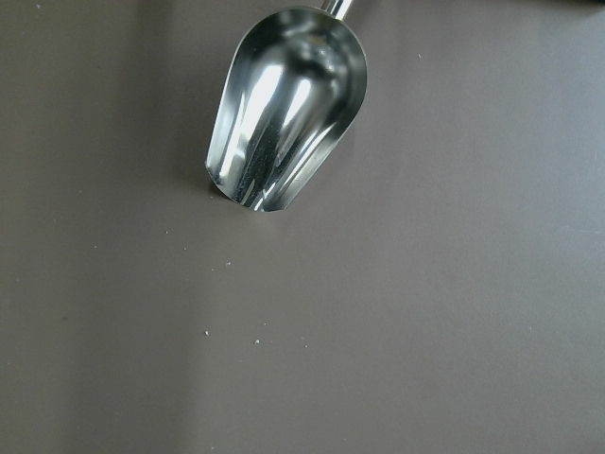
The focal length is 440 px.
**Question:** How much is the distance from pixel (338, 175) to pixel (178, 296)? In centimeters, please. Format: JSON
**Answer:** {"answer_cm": 15.9}

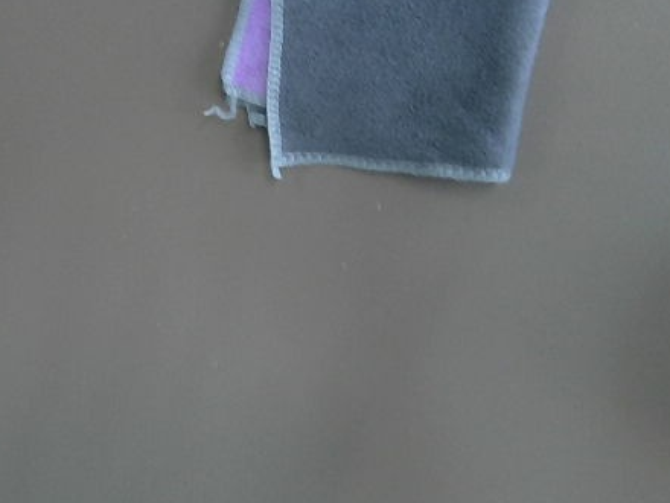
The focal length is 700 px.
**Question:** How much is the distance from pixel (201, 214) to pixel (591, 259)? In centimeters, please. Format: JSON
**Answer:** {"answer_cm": 17.4}

